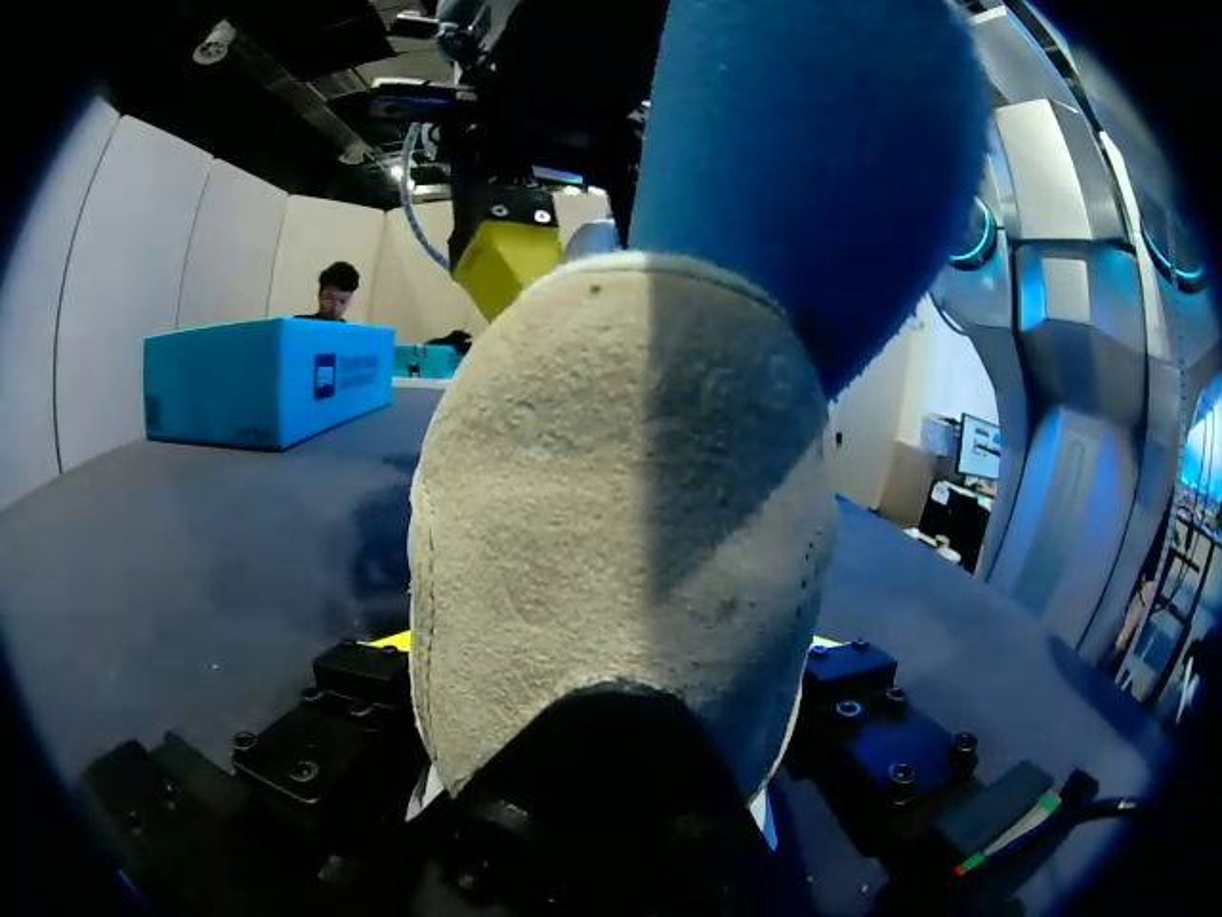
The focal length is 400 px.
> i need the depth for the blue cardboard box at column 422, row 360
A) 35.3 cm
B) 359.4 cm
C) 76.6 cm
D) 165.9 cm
D)
